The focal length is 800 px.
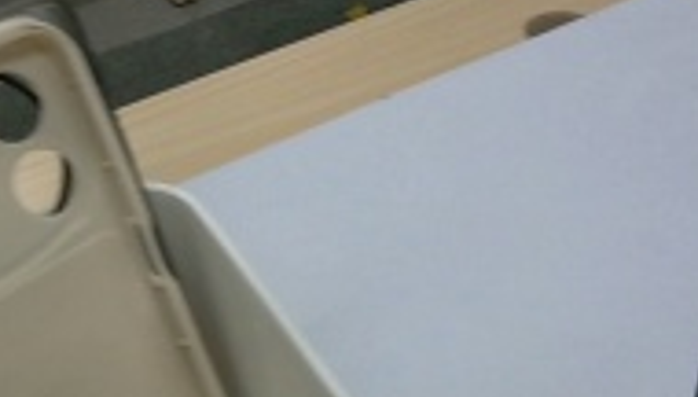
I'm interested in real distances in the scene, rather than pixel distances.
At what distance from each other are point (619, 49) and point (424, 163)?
0.488 ft

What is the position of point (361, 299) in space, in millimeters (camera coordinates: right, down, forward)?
(4, 41, 324)

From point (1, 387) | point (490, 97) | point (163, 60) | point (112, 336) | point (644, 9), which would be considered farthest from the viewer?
point (163, 60)

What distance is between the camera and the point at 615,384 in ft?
0.99

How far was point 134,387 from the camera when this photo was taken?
0.22m

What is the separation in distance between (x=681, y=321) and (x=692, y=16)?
234 mm

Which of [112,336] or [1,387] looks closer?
[1,387]

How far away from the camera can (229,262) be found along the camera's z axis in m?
0.21

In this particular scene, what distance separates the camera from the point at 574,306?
0.33 meters

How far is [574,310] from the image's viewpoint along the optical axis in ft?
1.07

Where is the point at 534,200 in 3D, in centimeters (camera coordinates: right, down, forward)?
(8.1, 0.2, 37.4)

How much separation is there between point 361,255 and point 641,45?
22.6 centimetres

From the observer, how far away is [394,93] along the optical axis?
46.8 centimetres

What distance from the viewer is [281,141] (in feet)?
1.42

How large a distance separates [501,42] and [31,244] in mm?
370

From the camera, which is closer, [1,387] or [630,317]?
[1,387]

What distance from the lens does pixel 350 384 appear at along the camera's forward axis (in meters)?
0.29
